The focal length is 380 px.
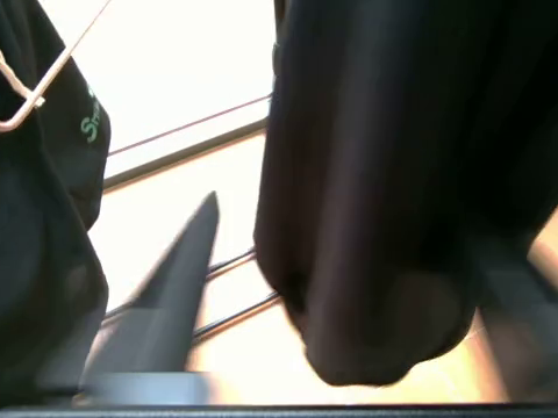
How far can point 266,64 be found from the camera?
1258mm

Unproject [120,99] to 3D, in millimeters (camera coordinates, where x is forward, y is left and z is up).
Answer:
(1107, 449, 313)

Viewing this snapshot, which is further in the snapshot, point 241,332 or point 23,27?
point 241,332

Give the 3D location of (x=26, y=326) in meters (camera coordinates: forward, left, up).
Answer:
(0.405, 0.259, -0.121)

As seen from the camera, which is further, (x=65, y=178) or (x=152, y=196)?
(x=152, y=196)

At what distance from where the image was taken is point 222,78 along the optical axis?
121.8 cm

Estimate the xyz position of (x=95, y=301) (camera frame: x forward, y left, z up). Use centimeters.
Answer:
(52.5, 24.5, -12.4)

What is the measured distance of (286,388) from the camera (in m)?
1.011

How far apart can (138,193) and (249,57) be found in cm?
55.7

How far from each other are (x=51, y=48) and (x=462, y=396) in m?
1.159

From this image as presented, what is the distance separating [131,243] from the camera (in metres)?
1.179

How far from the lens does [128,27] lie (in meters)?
0.969

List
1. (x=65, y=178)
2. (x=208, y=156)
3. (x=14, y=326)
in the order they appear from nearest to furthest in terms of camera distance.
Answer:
(x=14, y=326), (x=65, y=178), (x=208, y=156)

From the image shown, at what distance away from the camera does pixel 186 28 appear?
1034mm

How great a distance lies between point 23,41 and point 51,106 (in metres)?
0.083

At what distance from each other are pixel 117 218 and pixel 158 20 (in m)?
0.592

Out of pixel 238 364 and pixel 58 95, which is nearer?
pixel 58 95

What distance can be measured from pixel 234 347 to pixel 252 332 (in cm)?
6.4

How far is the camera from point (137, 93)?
1.123 metres

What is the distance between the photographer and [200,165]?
1.296 m

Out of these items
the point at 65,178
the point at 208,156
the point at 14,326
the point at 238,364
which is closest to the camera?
the point at 14,326

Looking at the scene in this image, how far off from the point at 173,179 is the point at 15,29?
825mm

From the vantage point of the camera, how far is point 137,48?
40.07 inches
